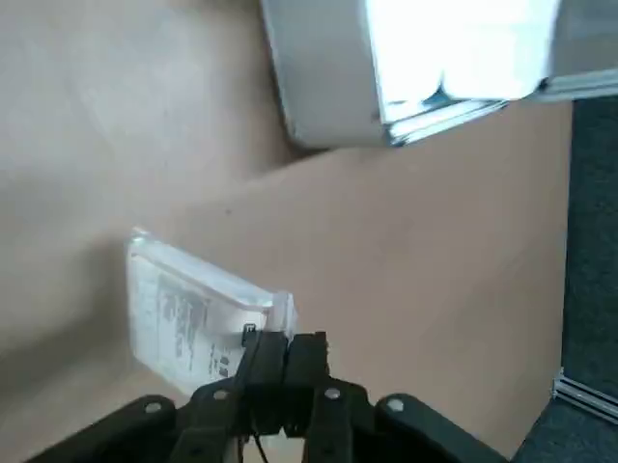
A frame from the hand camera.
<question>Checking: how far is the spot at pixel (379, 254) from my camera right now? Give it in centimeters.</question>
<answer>Roughly 41.7 centimeters.</answer>
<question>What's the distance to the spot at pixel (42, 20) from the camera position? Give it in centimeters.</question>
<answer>I'd estimate 20.7 centimeters.</answer>
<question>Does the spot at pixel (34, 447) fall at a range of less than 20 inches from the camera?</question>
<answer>Yes</answer>
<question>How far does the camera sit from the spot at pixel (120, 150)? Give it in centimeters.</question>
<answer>Its depth is about 24.2 centimeters.</answer>
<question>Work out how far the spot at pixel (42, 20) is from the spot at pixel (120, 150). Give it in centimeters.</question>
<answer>I get 7.8 centimeters.</answer>
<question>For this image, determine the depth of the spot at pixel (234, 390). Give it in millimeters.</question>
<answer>Approximately 106 millimeters.</answer>
